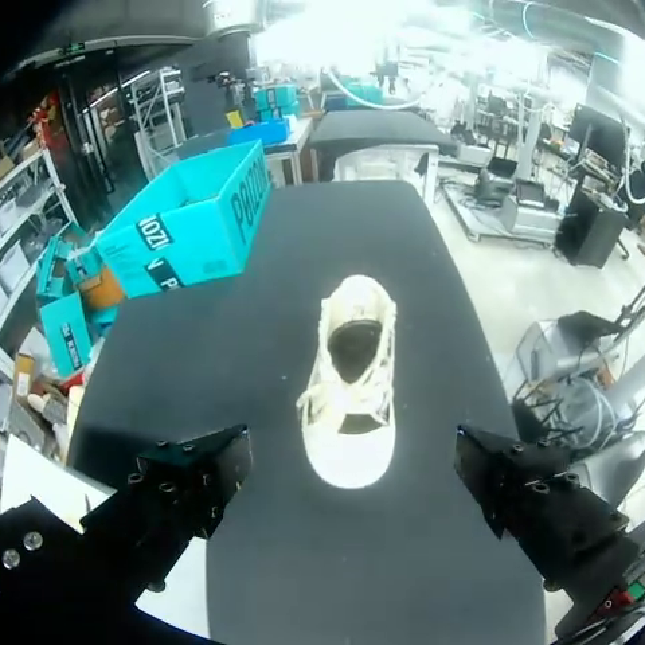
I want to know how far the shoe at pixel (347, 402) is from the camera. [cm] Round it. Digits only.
25
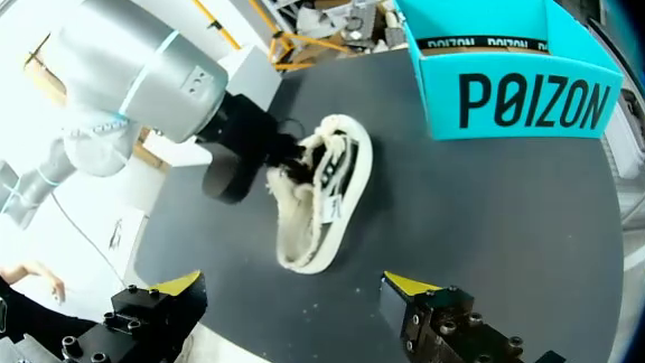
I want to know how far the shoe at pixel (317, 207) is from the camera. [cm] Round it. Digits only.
29
